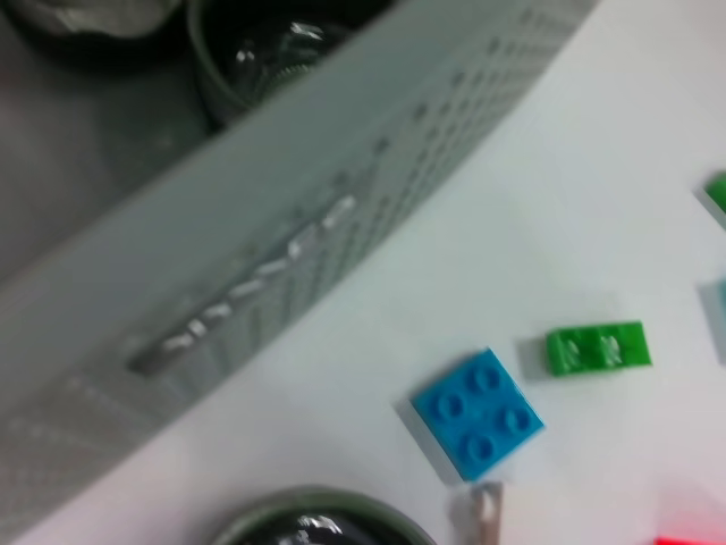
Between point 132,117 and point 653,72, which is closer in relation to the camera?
point 132,117

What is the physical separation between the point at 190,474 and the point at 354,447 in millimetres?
54

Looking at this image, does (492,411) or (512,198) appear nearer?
(492,411)

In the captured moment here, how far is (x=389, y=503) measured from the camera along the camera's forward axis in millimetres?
229

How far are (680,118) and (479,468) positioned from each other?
0.169 meters

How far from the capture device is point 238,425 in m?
0.229

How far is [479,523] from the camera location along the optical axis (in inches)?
9.03

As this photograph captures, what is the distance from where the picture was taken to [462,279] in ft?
0.834

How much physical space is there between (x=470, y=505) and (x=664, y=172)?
0.153m

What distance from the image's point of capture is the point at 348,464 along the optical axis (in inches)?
9.07

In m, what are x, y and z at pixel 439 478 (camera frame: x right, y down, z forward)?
(0.028, 0.068, 0.233)

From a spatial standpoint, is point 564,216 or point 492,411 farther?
point 564,216

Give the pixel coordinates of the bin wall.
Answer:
(283, 261)

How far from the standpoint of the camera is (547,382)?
24.8 cm

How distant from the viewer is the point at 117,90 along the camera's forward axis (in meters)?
0.254

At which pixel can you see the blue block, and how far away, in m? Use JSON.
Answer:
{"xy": [477, 412], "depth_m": 0.230}

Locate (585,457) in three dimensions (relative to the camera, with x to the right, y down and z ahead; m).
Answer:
(0.080, 0.062, 0.242)

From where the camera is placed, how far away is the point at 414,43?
95mm

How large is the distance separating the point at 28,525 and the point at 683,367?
0.736 ft

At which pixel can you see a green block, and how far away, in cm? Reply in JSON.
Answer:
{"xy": [599, 348], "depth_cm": 24.0}
